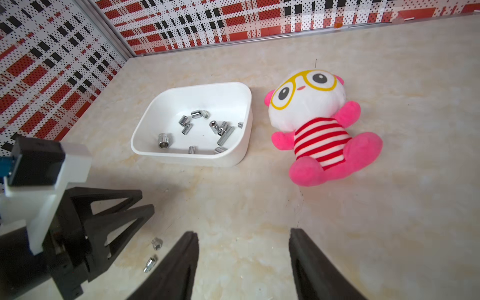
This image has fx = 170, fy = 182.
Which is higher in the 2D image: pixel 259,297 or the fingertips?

the fingertips

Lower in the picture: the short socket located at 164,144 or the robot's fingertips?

the robot's fingertips

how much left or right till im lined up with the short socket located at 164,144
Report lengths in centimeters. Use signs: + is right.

-17.8

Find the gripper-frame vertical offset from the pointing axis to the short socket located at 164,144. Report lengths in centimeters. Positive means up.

-7.7

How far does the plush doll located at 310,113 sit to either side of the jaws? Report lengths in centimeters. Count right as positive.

10.0

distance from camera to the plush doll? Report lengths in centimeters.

24.5

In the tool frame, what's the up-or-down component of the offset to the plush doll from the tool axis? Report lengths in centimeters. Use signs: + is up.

2.1

